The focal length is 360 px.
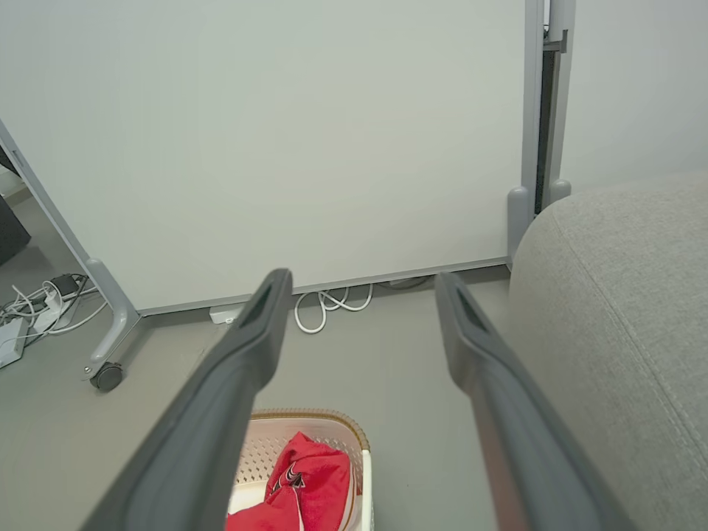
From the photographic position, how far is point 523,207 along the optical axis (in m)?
0.714

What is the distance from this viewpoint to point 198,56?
59.6cm

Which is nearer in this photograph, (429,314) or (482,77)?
(482,77)

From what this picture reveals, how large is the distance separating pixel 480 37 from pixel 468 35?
19 mm

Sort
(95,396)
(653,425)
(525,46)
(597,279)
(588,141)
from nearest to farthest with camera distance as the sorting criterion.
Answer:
(653,425) < (597,279) < (525,46) < (588,141) < (95,396)

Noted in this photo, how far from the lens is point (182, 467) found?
2.29 inches

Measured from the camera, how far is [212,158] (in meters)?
0.695

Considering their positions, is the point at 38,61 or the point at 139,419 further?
the point at 139,419

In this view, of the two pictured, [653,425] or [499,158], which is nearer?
[653,425]

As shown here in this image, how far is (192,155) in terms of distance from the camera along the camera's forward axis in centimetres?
69.4

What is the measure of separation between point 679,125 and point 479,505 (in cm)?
72.4

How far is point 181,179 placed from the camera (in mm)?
724

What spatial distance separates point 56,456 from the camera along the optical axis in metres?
0.701

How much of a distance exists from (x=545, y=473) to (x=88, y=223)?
966mm

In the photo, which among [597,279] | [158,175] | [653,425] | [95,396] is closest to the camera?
[653,425]

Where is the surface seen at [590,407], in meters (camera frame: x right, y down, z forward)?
(0.186, 0.112, 0.273)

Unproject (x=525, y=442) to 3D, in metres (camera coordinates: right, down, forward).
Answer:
(0.029, 0.030, 0.059)

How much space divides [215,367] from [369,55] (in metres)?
0.627

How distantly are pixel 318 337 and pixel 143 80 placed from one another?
1.954 ft

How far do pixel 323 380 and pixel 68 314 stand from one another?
3.103 ft

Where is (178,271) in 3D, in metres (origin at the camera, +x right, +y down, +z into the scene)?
(-0.410, 0.015, 0.854)

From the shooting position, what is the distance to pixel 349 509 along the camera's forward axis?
16.71 inches

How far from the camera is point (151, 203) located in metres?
0.756
